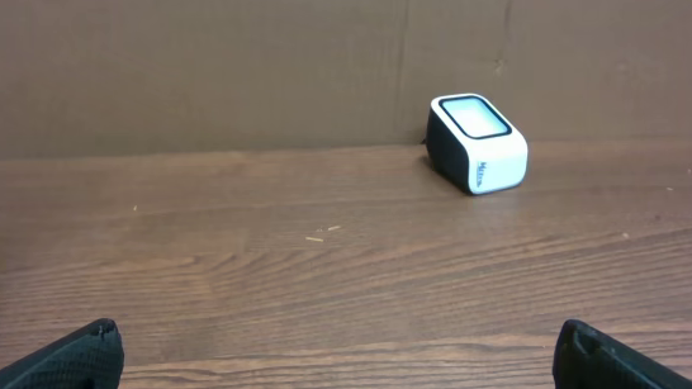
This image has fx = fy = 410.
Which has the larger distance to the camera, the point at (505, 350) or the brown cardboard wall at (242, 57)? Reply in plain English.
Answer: Between the point at (505, 350) and the brown cardboard wall at (242, 57), the object deeper in the scene is the brown cardboard wall at (242, 57).
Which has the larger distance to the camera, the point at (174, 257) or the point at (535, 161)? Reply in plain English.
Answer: Between the point at (174, 257) and the point at (535, 161), the object deeper in the scene is the point at (535, 161).
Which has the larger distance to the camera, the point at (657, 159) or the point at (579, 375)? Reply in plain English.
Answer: Between the point at (657, 159) and the point at (579, 375), the object deeper in the scene is the point at (657, 159).
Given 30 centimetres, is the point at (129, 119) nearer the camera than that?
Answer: no
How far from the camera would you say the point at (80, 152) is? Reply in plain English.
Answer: Relative to the camera, the point at (80, 152) sits at a depth of 63 centimetres.
